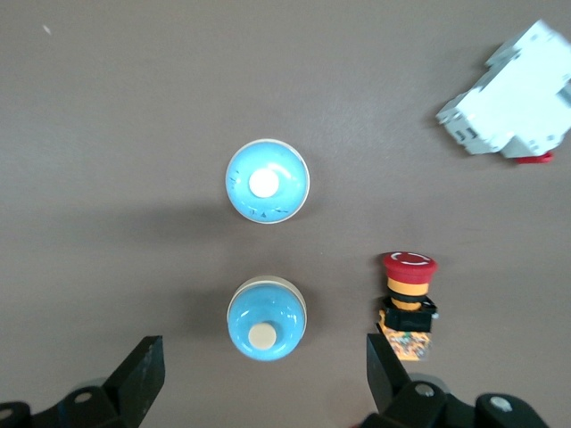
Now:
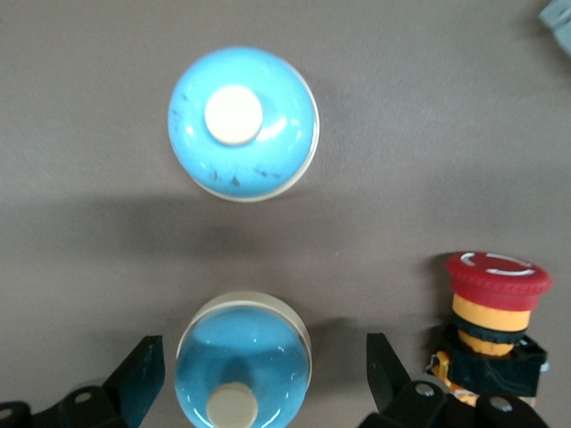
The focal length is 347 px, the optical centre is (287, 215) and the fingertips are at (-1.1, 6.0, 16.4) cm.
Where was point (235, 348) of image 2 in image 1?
[263, 305]
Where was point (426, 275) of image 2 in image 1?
[373, 266]
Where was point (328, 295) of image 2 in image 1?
[316, 278]
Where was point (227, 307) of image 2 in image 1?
[258, 283]
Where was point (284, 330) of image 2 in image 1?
[290, 297]
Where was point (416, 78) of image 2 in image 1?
[367, 150]
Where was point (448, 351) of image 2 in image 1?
[384, 309]
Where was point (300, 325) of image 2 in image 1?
[299, 295]
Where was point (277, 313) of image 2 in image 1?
[286, 288]
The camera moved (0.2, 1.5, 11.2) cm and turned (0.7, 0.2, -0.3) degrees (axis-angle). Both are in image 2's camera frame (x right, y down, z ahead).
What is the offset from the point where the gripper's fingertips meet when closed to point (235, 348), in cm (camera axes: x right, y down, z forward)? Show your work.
In image 1: (263, 305)
Lens distortion: small
Without the rotation = (263, 305) rotated by (-0.7, -0.2, 0.3) degrees = (261, 309)
Disparity in y = 309 − 348 = -39 px
Pixels from centre = 309 − 215 = 94 px
Depth = (focal length × move down − pixels from centre × move ahead) ÷ disparity = (347 × 1.5 − 94 × 11.2) ÷ (-39) = (520.5 − 1052.8) ÷ (-39) = -532.3 ÷ (-39) = 13.6 cm
Right of the camera = (x − centre x) × depth ÷ focal length = (235 − 287) × 13.6 ÷ 347 = -2.0 cm
Down from the camera = (y − centre y) × depth ÷ focal length = (348 − 215) × 13.6 ÷ 347 = 5.2 cm
From the fingertips = (right, down, depth) − fingertips = (-2.0, 5.2, 13.6) − (-1.1, 6.0, 16.4) = (-0.9, -0.8, -2.8) cm
Between the fingers? maybe
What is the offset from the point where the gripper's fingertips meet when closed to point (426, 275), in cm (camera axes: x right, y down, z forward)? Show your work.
In image 1: (373, 266)
Lens distortion: small
Without the rotation = (373, 266) rotated by (-0.7, -0.2, 0.3) degrees = (372, 271)
Disparity in x = 372 − 426 = -54 px
Pixels from centre = 372 − 287 = 85 px
Depth = (focal length × move right − pixels from centre × move ahead) ÷ disparity = (347 × 0.2 − 85 × 11.2) ÷ (-54) = (69.4 − 952) ÷ (-54) = -882.6 ÷ (-54) = 16.3 cm
Right of the camera = (x − centre x) × depth ÷ focal length = (426 − 287) × 16.3 ÷ 347 = 6.5 cm
Down from the camera = (y − centre y) × depth ÷ focal length = (275 − 215) × 16.3 ÷ 347 = 2.8 cm
From the fingertips = (right, down, depth) − fingertips = (6.5, 2.8, 16.3) − (-1.1, 6.0, 16.4) = (7.6, -3.2, -0.1) cm
Between the fingers? no
